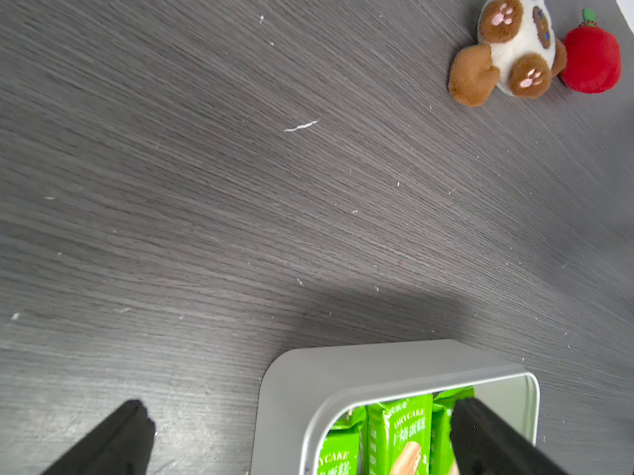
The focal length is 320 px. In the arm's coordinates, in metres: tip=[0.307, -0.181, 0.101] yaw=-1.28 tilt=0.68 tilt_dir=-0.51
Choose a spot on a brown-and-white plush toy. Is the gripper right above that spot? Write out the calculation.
Brown-and-white plush toy: at (509, 43)
Going straight down, the gripper lands at: (208, 339)
Gap right in the image ~ 0.214 m
Gap up in the image ~ 0.182 m
Image right, in the arm's axes = (cos(yaw), sin(yaw)) = (cos(-1.28), sin(-1.28)) = (0.287, -0.958)
Image up, in the arm's axes = (-sin(yaw), cos(yaw)) = (0.958, 0.287)
Move = gap right * image right + gap up * image up = 0.214 * (0.287, -0.958) + 0.182 * (0.958, 0.287) = (0.236, -0.153) m
Target = tip + move = (0.307, -0.181) + (0.236, -0.153) = (0.543, -0.334) m
Distance to move = sqrt(0.236**2 + (-0.153)**2) = 0.281 m
Lined up (within 0.02 m)? 0.281 >= 0.02, so no
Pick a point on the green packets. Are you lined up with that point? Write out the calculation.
Green packets: at (399, 449)
Going straight down, the gripper lands at: (208, 339)
Gap right in the image ~ 0.099 m
Gap up in the image ~ -0.065 m
Image right, in the arm's axes = (cos(yaw), sin(yaw)) = (cos(-1.28), sin(-1.28)) = (0.287, -0.958)
Image up, in the arm's axes = (-sin(yaw), cos(yaw)) = (0.958, 0.287)
Move = gap right * image right + gap up * image up = 0.099 * (0.287, -0.958) + (-0.065) * (0.958, 0.287) = (-0.034, -0.113) m
Target = tip + move = (0.307, -0.181) + (-0.034, -0.113) = (0.273, -0.294) m
Distance to move = sqrt((-0.034)**2 + (-0.113)**2) = 0.118 m
Lined up (within 0.02 m)? 0.118 >= 0.02, so no
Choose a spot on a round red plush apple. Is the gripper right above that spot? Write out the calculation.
Round red plush apple: at (589, 59)
Going straight down, the gripper lands at: (208, 339)
Gap right in the image ~ 0.357 m
Gap up in the image ~ 0.206 m
Image right, in the arm's axes = (cos(yaw), sin(yaw)) = (cos(-1.28), sin(-1.28)) = (0.287, -0.958)
Image up, in the arm's axes = (-sin(yaw), cos(yaw)) = (0.958, 0.287)
Move = gap right * image right + gap up * image up = 0.357 * (0.287, -0.958) + 0.206 * (0.958, 0.287) = (0.300, -0.283) m
Target = tip + move = (0.307, -0.181) + (0.300, -0.283) = (0.607, -0.464) m
Distance to move = sqrt(0.300**2 + (-0.283)**2) = 0.412 m
Lined up (within 0.02 m)? 0.412 >= 0.02, so no
